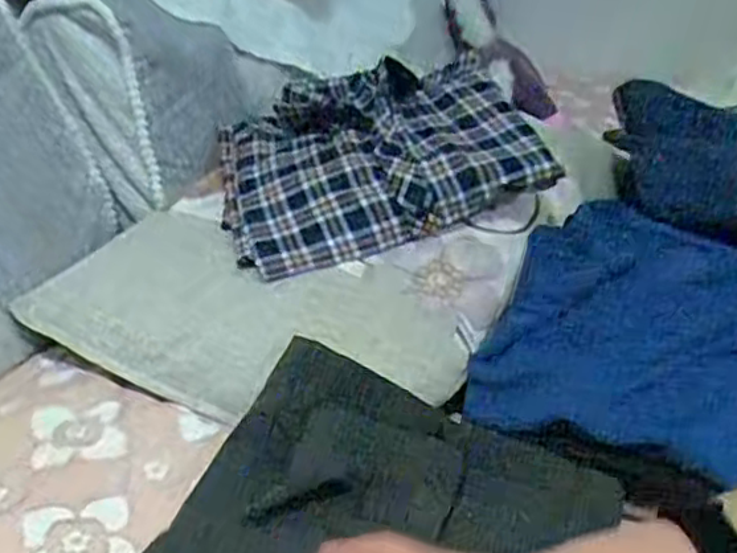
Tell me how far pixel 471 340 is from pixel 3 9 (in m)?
0.512

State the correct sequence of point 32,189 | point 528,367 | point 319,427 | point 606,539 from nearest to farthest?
1. point 606,539
2. point 319,427
3. point 528,367
4. point 32,189

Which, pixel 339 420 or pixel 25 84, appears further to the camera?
pixel 25 84

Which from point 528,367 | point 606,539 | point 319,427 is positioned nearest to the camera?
point 606,539

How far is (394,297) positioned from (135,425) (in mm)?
233

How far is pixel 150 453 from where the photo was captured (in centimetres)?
61.4

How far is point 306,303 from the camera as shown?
0.654 meters

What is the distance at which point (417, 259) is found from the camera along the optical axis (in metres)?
0.686

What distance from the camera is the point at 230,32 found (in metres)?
0.874

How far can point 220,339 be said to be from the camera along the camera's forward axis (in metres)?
0.655

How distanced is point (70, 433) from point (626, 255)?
0.484 metres

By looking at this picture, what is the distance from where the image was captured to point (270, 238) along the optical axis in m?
0.694

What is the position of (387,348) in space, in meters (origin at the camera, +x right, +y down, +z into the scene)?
(0.014, 0.055, 0.616)

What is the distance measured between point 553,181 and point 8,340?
0.505 m

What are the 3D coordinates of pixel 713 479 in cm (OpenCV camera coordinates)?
(24.1, 14.2, 56.7)

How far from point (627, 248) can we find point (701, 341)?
10.9 cm

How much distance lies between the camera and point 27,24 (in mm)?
793

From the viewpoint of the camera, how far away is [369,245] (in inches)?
26.99

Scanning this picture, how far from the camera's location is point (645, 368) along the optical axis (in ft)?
2.026

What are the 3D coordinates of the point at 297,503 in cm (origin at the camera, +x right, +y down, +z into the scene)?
(-4.7, 15.0, 52.8)

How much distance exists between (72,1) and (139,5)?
0.074m

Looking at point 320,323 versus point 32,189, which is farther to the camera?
point 32,189
